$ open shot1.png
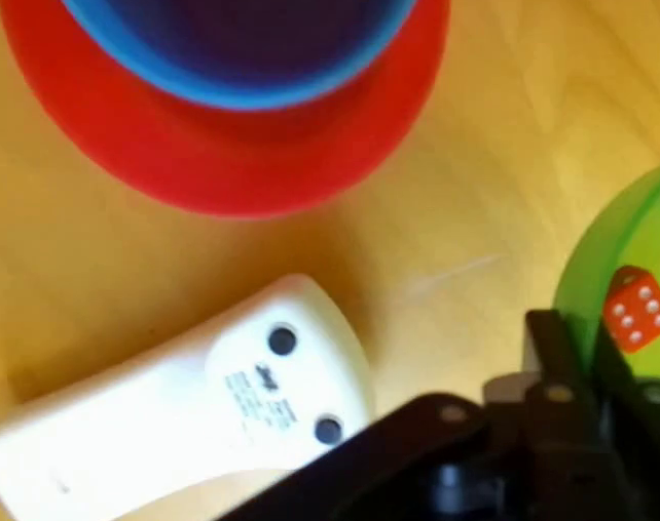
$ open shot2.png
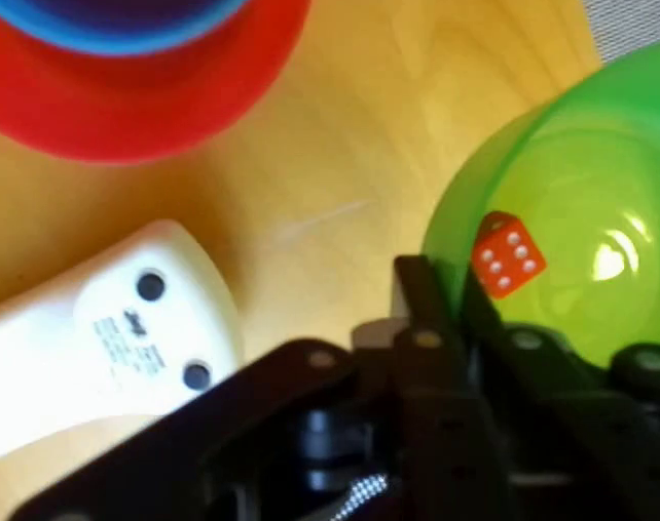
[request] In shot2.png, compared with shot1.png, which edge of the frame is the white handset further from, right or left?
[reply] Right
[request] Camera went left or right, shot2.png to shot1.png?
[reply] Left
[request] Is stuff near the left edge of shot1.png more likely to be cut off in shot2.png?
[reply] Yes
